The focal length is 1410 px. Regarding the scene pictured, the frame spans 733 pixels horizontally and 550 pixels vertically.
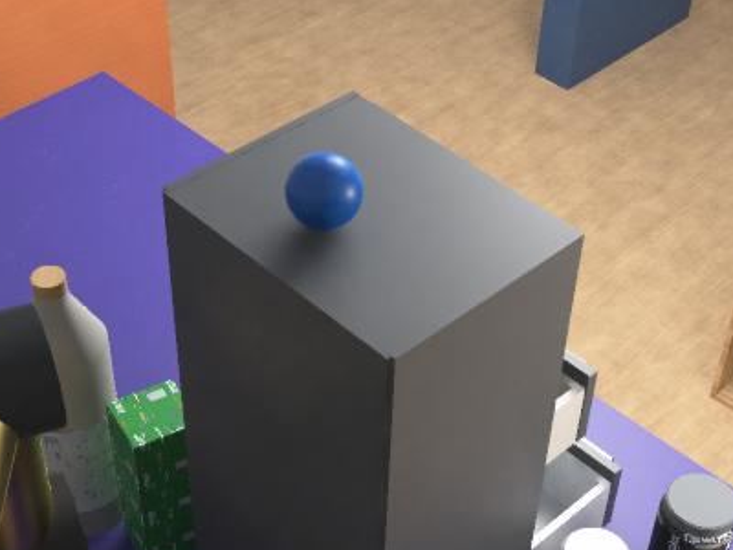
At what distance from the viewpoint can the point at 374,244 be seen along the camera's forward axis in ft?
3.378

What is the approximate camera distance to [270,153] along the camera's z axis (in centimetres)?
111.0

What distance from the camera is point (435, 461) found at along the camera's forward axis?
3.473 feet

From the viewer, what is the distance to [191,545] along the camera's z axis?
1400 mm

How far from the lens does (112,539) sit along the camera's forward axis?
1425mm

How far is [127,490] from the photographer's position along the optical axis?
4.449 ft
